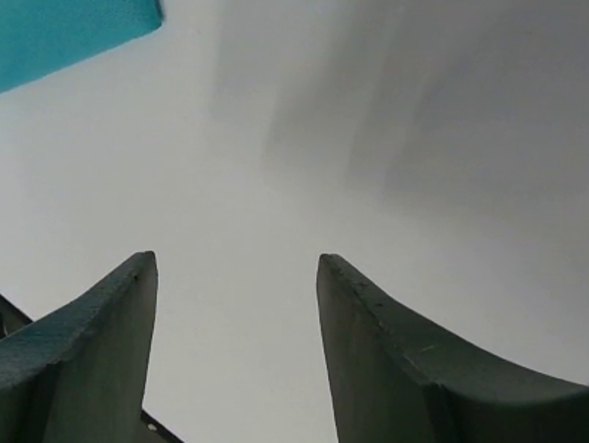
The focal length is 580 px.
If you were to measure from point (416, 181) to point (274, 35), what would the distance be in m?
0.06

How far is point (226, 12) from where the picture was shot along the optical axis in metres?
0.17

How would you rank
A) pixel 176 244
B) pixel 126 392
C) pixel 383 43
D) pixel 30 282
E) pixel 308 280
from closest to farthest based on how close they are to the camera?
1. pixel 126 392
2. pixel 383 43
3. pixel 308 280
4. pixel 176 244
5. pixel 30 282

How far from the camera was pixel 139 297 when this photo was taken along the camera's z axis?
0.395ft

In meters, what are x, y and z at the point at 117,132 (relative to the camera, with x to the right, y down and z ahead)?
(-0.069, -0.035, 0.218)

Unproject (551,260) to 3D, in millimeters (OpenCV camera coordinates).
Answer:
(67, 10, 156)

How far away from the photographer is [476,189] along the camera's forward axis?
0.16 meters

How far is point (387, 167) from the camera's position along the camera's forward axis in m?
0.17

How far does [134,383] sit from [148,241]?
135mm

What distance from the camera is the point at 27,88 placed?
0.764 feet

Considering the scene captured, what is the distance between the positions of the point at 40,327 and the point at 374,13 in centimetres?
10.8

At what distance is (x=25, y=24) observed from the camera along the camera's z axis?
0.604ft

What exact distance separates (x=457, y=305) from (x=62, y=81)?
168mm

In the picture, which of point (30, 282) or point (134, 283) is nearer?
point (134, 283)

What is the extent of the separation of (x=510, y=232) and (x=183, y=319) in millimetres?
156

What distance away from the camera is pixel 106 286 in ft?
0.37

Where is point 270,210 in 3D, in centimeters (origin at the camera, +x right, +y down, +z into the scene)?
(-0.9, -0.4, 19.8)

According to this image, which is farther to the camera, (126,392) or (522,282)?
(522,282)

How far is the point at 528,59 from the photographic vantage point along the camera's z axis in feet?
0.44

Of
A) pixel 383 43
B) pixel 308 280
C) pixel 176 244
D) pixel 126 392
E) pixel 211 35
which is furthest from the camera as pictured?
pixel 176 244

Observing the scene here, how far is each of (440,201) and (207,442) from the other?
0.702 ft

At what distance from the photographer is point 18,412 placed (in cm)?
5.6

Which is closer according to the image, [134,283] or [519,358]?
[134,283]
